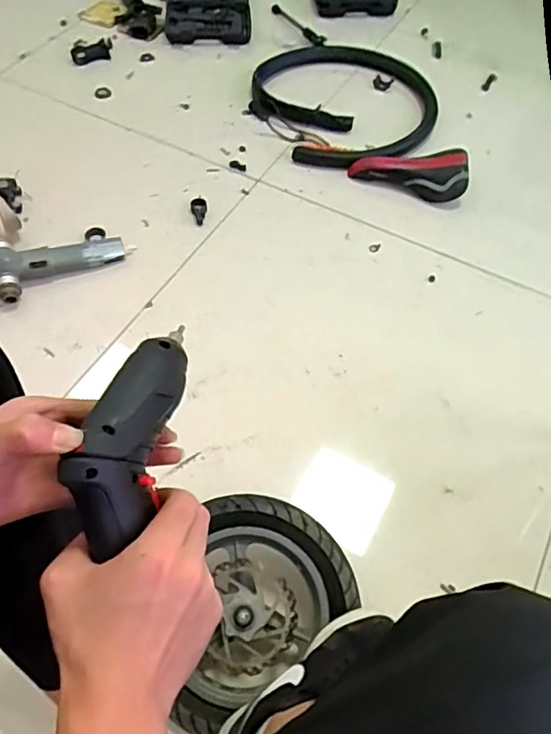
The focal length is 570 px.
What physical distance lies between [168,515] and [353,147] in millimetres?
1243

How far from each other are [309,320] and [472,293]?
13.47 inches

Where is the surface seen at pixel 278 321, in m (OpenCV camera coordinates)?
(0.006, -0.087, 1.094)

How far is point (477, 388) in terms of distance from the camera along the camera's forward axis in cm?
103.0

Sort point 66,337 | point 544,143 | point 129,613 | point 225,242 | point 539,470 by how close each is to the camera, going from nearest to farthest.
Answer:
point 129,613 → point 539,470 → point 66,337 → point 225,242 → point 544,143

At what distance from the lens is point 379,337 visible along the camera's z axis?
1.082 meters

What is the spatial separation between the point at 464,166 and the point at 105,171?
2.845 feet

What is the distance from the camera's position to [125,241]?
1.191 meters

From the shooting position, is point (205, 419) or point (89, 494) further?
point (205, 419)

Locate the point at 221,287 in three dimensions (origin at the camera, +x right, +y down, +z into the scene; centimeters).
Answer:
(-10.7, -15.9, 113.3)

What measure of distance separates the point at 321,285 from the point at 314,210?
21.1cm

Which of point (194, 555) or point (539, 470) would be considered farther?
point (539, 470)

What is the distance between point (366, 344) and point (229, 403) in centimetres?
28.6

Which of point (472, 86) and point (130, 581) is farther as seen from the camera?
point (472, 86)

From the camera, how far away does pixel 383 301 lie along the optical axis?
112.8 centimetres

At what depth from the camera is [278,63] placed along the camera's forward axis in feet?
5.148

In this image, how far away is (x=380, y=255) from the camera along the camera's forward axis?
3.931ft

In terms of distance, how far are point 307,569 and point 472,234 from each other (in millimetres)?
845

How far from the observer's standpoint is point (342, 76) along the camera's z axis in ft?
5.060

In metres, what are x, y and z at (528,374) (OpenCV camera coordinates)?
(0.466, 0.014, 1.046)

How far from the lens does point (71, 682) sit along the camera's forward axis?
28.7 centimetres

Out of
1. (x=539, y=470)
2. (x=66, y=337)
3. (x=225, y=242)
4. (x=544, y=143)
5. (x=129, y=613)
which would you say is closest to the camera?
(x=129, y=613)

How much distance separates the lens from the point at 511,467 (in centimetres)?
94.1
